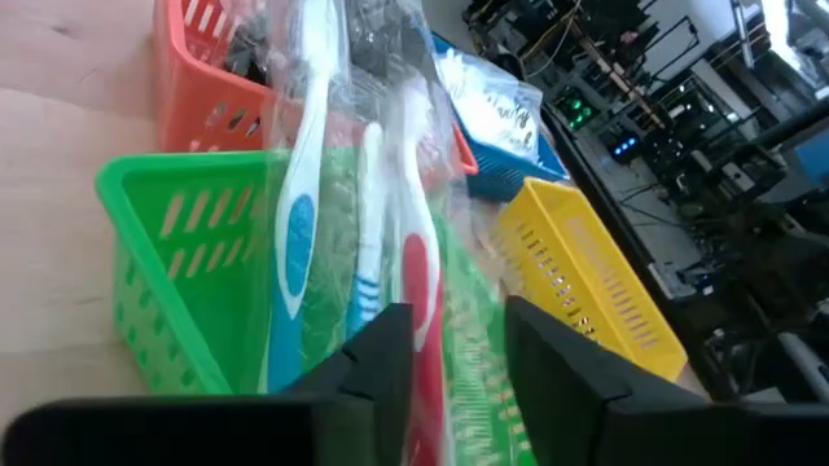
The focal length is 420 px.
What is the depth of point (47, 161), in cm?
14.1
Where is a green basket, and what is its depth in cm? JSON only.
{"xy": [185, 199], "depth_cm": 11.7}
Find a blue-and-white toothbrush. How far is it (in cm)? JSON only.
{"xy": [320, 21], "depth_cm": 16.3}
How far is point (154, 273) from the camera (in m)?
0.093
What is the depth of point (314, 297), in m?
0.117
